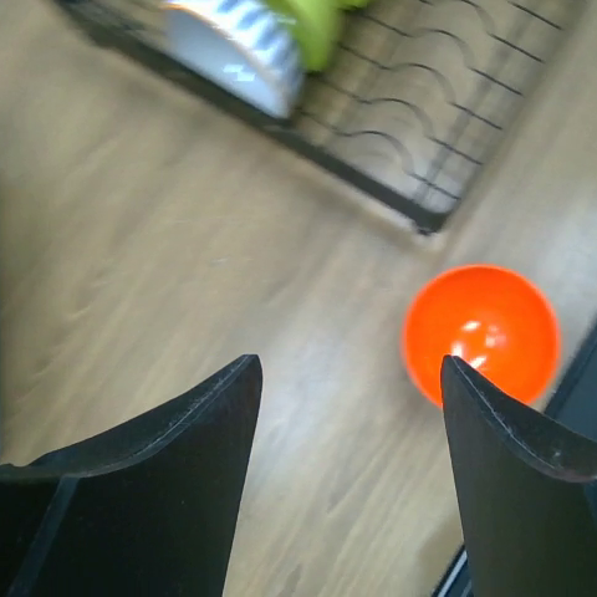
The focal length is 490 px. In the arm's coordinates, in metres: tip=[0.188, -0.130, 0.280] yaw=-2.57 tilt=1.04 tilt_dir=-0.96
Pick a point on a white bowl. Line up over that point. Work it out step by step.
White bowl: at (235, 42)
Where the gripper would land: (384, 377)
Gap right in the picture ≈ -0.092 m
Gap up in the picture ≈ 0.221 m
Picture right, in the arm's axes = (cos(yaw), sin(yaw)) = (cos(-2.57), sin(-2.57)) = (-0.841, -0.541)
Picture up, in the arm's axes = (-sin(yaw), cos(yaw)) = (0.541, -0.841)
Move = gap right · picture right + gap up · picture up = -0.092 · (-0.841, -0.541) + 0.221 · (0.541, -0.841) = (0.197, -0.136) m
Goal = tip + move = (0.188, -0.130) + (0.197, -0.136) = (0.385, -0.266) m
Length of the move = √(0.197² + (-0.136)²) = 0.239 m
Lined up already (within 0.02 m)? 0.239 ≥ 0.02, so no
